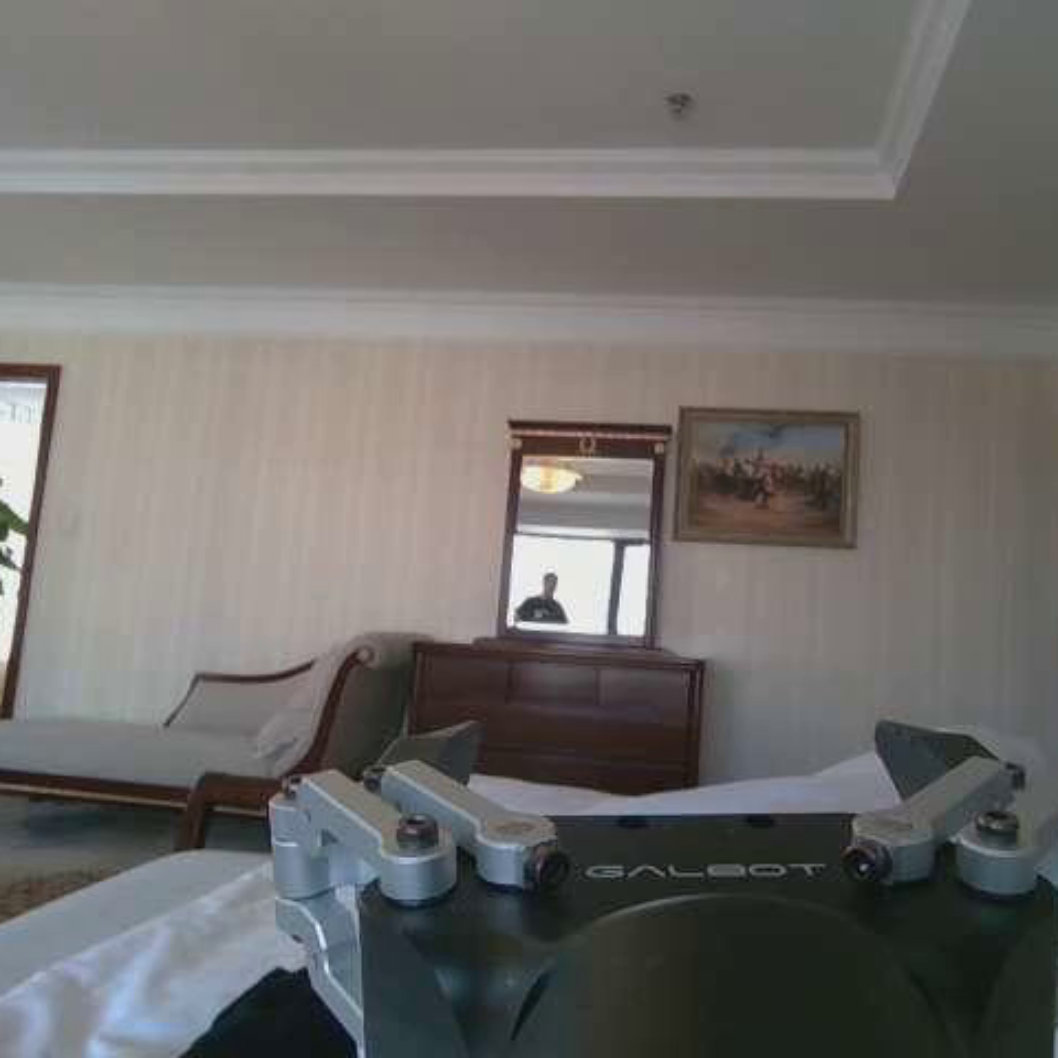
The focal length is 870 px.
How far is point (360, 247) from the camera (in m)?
3.617
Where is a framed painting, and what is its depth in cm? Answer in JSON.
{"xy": [763, 474], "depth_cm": 387.3}
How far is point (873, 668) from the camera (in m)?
3.736
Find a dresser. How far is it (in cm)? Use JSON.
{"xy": [576, 717], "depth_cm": 337.8}
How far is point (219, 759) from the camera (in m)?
3.324
